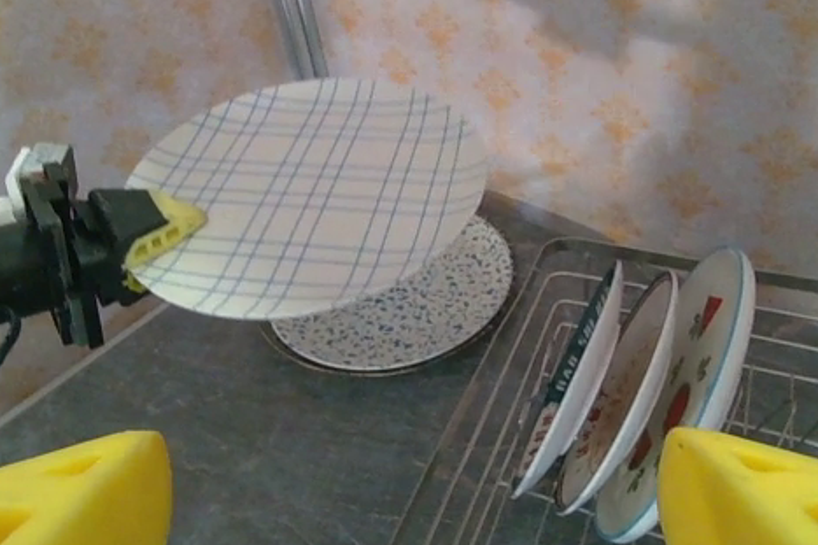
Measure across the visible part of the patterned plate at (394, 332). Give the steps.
True size ≈ 22.1 cm
Opposite edges: (312, 363), (509, 260)
Apparent size = sqrt((509 - 312)^2 + (363 - 260)^2) = 222 px
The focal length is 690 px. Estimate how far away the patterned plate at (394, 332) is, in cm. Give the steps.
Distance = focal length * true size / apparent size = 690 * 22.1 / 222 = 68.7 cm
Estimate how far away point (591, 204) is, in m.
0.718
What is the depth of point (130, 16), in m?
0.715
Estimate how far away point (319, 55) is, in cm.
88.7
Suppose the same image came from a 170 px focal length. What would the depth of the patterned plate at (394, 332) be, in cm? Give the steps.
Distance = focal length * true size / apparent size = 170 * 22.1 / 222 = 16.9 cm
